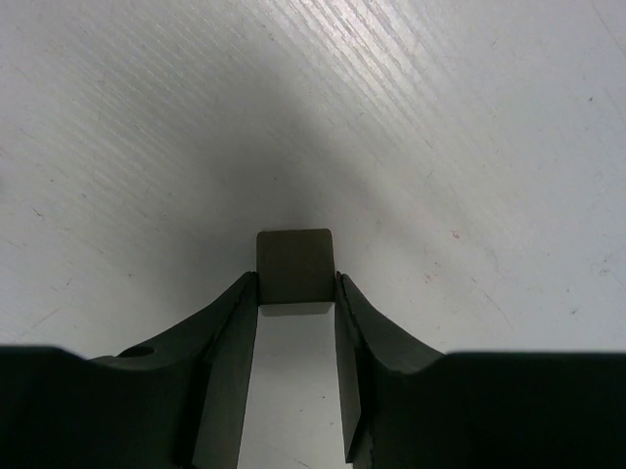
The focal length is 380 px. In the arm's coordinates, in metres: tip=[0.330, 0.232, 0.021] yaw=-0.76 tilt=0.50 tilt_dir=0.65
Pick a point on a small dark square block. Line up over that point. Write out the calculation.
Small dark square block: at (294, 259)
Where the gripper would land: (297, 282)
Offset right in the image ≈ 0.000 m
Offset up in the image ≈ 0.011 m
Image right, in the arm's axes = (cos(yaw), sin(yaw)) = (cos(-0.76), sin(-0.76)) = (0.725, -0.689)
Image up, in the arm's axes = (-sin(yaw), cos(yaw)) = (0.689, 0.725)
Move = offset right × image right + offset up × image up = 0.000 × (0.725, -0.689) + 0.011 × (0.689, 0.725) = (0.008, 0.008) m
New position = tip + move = (0.330, 0.232) + (0.008, 0.008) = (0.338, 0.240) m
Length of the move = √(0.008² + 0.008²) = 0.011 m
Lined up already (within 0.02 m)? 0.011 < 0.02, so yes
